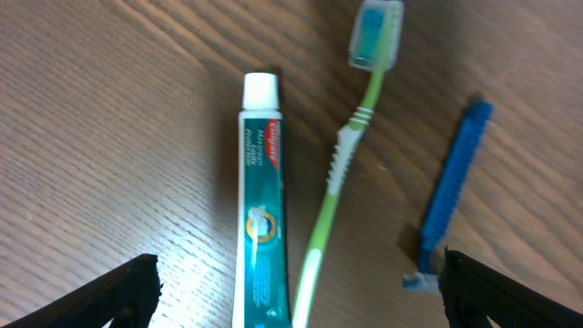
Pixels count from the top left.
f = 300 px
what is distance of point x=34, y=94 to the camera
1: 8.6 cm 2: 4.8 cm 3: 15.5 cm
3
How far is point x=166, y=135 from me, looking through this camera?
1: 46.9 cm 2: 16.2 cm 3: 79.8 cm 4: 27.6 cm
2
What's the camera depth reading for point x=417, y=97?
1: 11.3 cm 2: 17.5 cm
2
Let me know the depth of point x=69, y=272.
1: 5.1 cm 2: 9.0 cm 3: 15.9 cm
3
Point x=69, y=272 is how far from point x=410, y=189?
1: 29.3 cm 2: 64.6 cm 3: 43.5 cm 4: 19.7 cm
4
